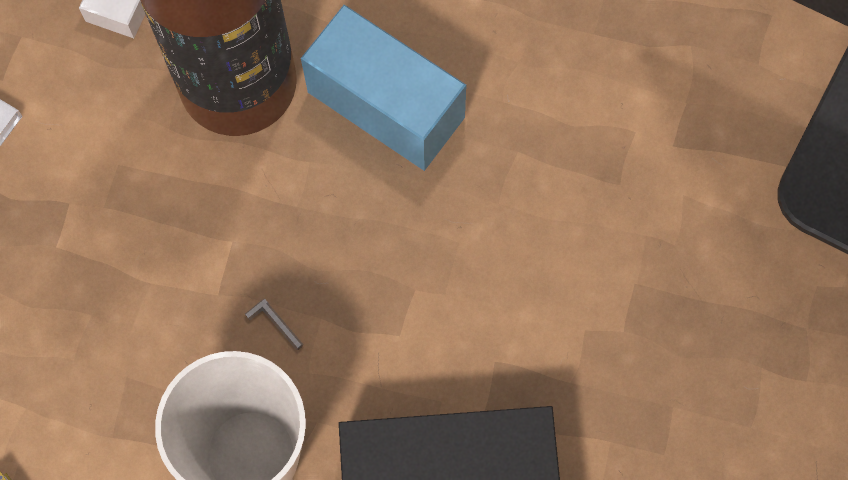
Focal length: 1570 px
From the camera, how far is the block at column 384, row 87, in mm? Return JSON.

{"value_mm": 943}

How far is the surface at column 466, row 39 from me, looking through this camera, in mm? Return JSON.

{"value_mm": 1013}

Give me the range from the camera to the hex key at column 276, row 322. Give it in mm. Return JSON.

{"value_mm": 953}

